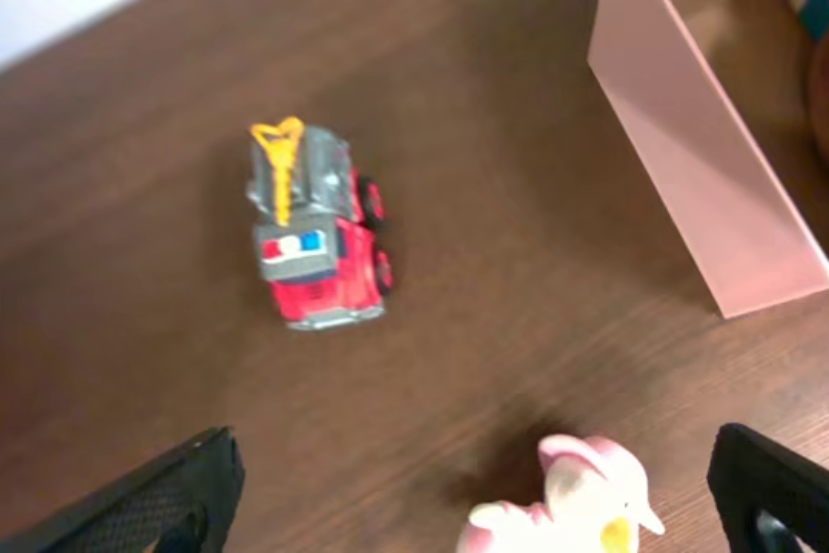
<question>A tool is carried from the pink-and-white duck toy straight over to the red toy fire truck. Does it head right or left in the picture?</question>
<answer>left</answer>
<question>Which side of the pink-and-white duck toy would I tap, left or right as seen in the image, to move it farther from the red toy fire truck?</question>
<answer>left</answer>
